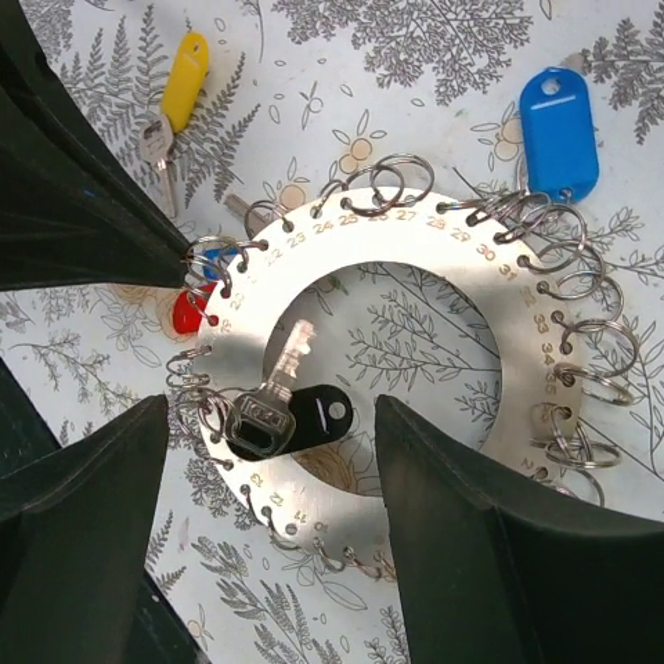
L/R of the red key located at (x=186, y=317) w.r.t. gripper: left
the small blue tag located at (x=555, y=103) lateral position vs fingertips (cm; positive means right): +10.0
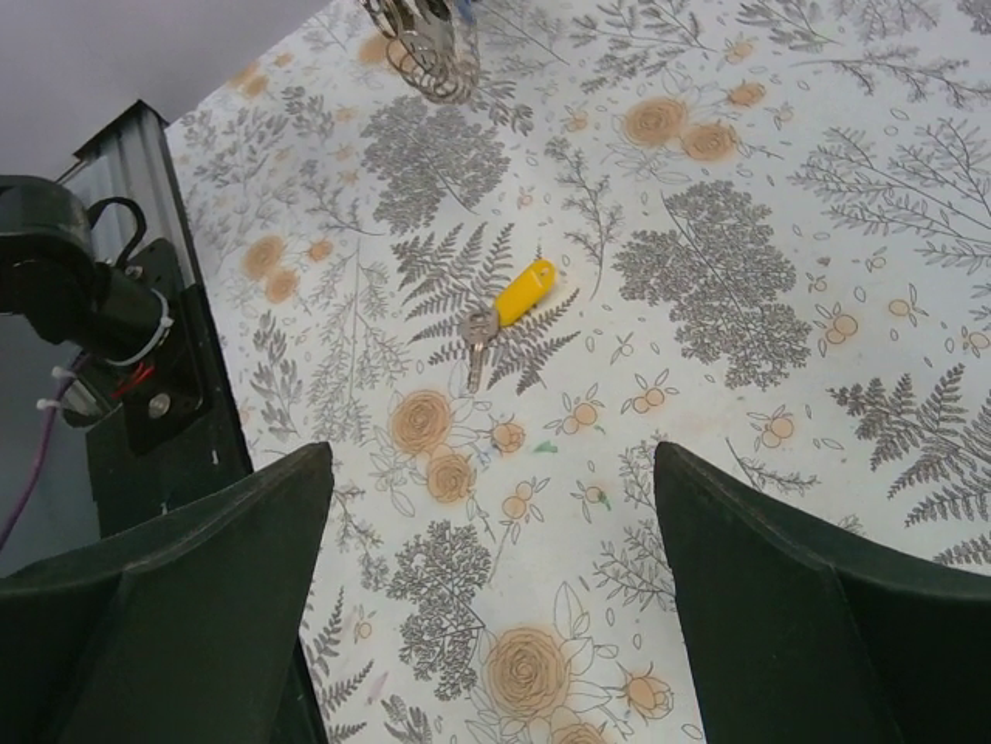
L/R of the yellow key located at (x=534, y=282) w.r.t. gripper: right
